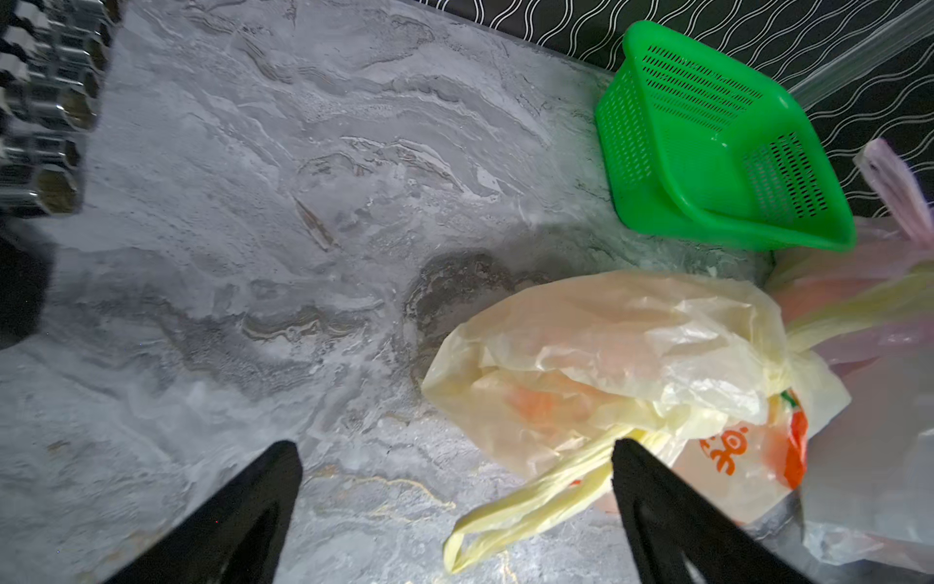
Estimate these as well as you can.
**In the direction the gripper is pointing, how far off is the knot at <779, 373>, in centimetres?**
6.6 cm

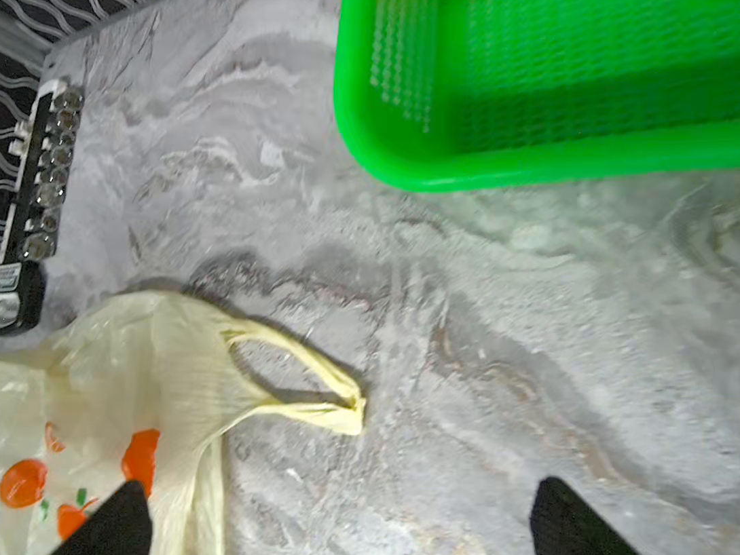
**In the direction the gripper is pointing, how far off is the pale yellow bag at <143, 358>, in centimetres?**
25.2 cm

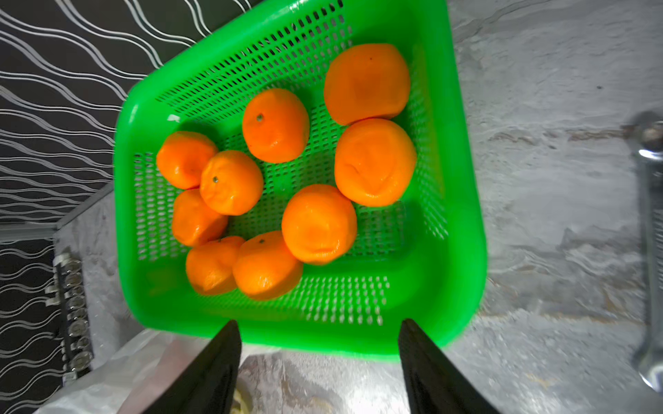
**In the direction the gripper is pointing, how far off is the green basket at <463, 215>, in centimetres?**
5.9 cm

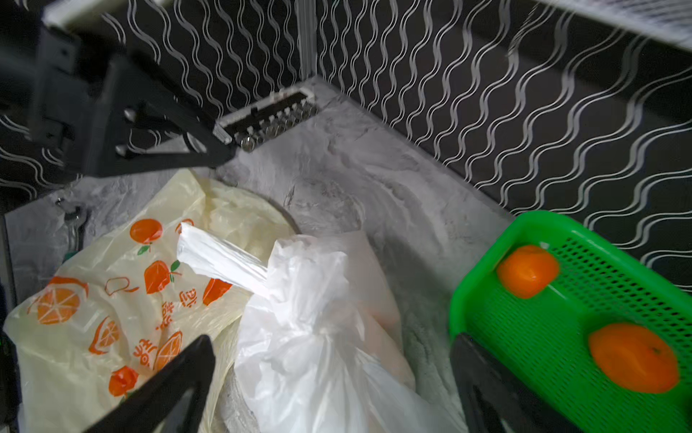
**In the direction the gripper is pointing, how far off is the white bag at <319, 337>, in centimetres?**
6.2 cm

